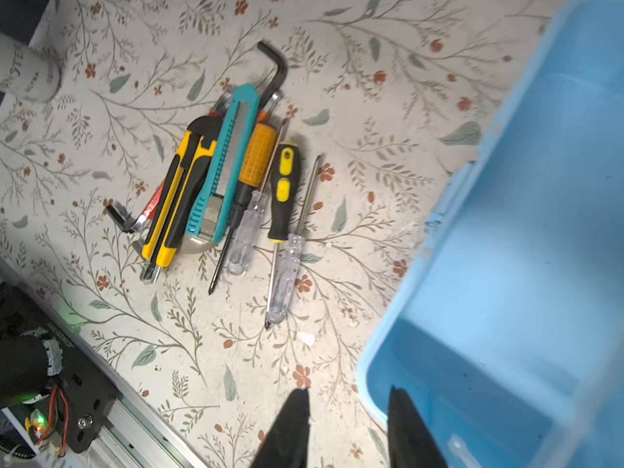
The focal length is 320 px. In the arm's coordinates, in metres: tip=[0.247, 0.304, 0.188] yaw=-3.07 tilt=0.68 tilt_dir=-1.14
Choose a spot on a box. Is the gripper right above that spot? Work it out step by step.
Box: pixel (578, 220)
Going straight down, the gripper lands at: (404, 325)
Offset right in the picture ≈ 0.128 m
Offset up in the picture ≈ 0.073 m
Picture right, in the arm's axes = (cos(yaw), sin(yaw)) = (cos(-3.07), sin(-3.07)) = (-0.997, -0.072)
Picture up, in the arm's axes = (-sin(yaw), cos(yaw)) = (0.072, -0.997)
Move = offset right × picture right + offset up × picture up = 0.128 × (-0.997, -0.072) + 0.073 × (0.072, -0.997) = (-0.122, -0.082) m
Target = tip + move = (0.247, 0.304) + (-0.122, -0.082) = (0.125, 0.222) m
Length of the move = √((-0.122)² + (-0.082)²) = 0.147 m
Lined up (within 0.02 m)? 0.147 ≥ 0.02, so no
